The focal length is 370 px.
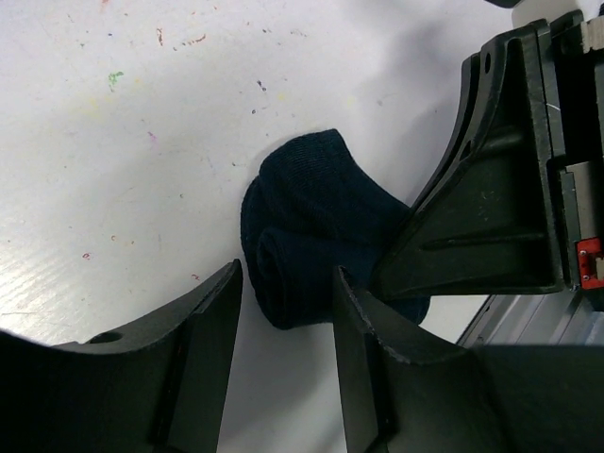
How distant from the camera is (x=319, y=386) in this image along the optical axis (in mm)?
177

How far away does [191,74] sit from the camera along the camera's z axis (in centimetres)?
17.9

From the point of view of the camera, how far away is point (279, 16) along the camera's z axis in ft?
0.676

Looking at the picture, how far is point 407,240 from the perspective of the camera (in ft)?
0.533

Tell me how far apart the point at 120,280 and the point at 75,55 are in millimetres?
100

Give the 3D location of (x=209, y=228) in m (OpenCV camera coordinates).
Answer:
(-0.041, 0.000, 0.169)

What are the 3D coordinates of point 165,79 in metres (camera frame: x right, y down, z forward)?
(-0.064, -0.070, 0.173)

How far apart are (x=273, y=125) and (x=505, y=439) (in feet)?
0.589

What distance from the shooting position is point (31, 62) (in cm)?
15.1

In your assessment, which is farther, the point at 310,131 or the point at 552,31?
the point at 310,131

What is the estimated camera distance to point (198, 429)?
3.61 inches

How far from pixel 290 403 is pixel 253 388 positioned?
0.020m

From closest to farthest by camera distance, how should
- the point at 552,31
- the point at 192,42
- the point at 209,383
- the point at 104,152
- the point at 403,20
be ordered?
the point at 209,383 → the point at 552,31 → the point at 104,152 → the point at 192,42 → the point at 403,20

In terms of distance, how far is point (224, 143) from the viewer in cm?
17.9

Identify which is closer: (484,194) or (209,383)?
(209,383)

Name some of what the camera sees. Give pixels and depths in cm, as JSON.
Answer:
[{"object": "socks", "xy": [311, 241], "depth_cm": 17.5}]

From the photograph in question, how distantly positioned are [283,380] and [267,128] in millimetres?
124

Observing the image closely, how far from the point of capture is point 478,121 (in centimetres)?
14.0
